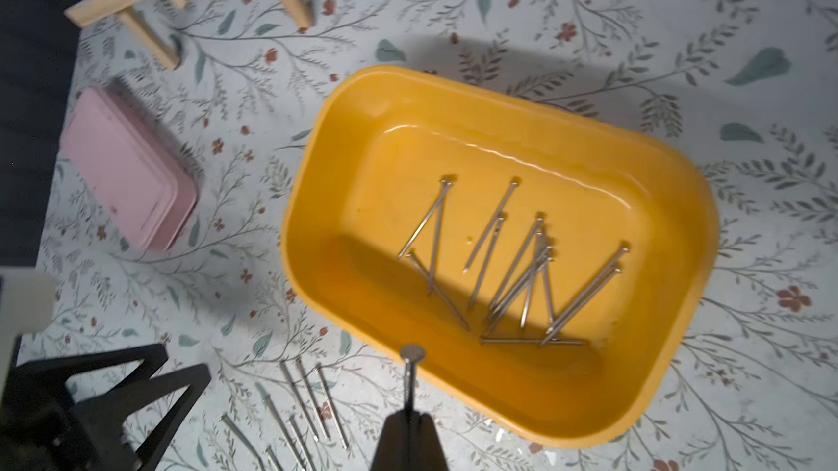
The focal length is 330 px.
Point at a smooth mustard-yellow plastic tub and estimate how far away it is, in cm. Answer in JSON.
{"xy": [659, 240], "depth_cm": 21.1}
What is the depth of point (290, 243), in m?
0.245
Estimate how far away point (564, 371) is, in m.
0.236
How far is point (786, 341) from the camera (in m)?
0.200
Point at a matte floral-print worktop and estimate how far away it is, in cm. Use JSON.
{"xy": [772, 362], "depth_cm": 20.2}
